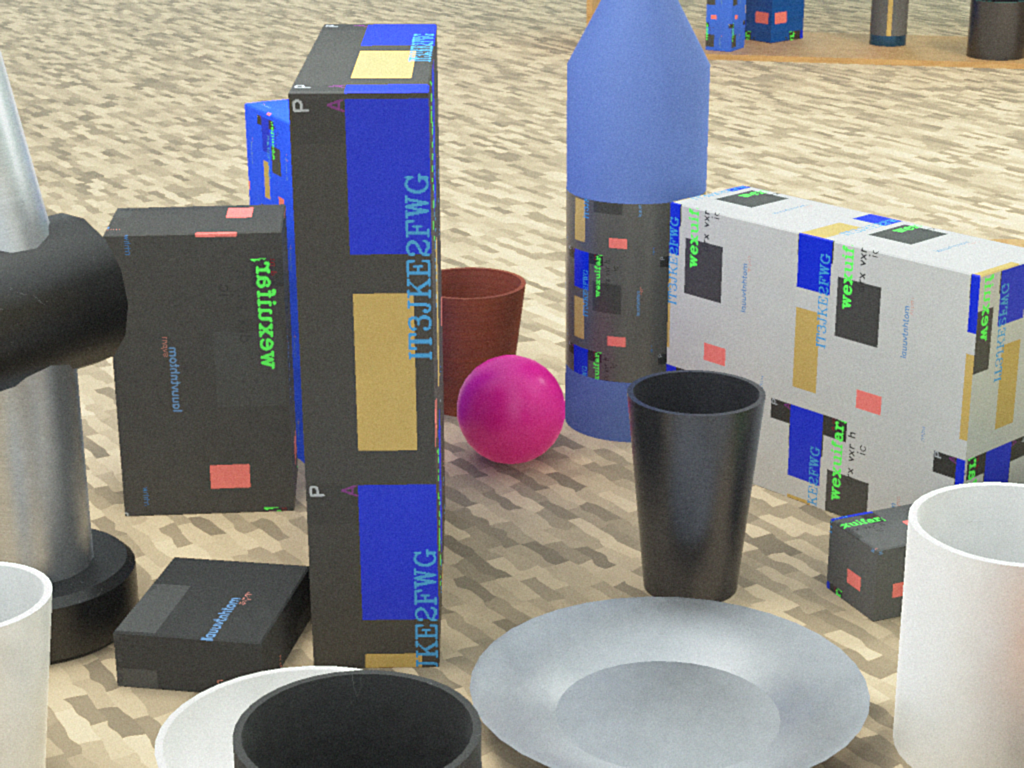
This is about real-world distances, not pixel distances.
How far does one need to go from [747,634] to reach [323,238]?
0.280 meters

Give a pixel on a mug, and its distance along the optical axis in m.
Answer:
[963,630], 0.760 m

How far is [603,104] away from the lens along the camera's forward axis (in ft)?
3.627

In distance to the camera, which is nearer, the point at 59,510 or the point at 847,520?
the point at 59,510

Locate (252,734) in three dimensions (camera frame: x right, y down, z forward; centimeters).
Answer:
(-9.2, 12.5, 65.6)

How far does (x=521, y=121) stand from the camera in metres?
2.150

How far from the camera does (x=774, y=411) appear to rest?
1077 millimetres

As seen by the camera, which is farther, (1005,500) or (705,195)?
(705,195)

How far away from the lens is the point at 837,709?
81.9cm

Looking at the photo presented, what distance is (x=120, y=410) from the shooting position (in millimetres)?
1040

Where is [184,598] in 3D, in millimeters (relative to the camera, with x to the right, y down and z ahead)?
(-159, 104, 895)

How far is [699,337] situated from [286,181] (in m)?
0.263

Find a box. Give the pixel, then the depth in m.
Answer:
[205, 360], 1.034 m

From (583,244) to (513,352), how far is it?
0.106 m

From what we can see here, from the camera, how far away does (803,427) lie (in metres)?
1.063

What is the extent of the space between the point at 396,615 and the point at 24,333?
21.7cm

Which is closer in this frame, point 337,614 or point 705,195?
point 337,614

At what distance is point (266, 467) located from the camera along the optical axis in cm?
105.8

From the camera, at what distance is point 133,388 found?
1036 mm
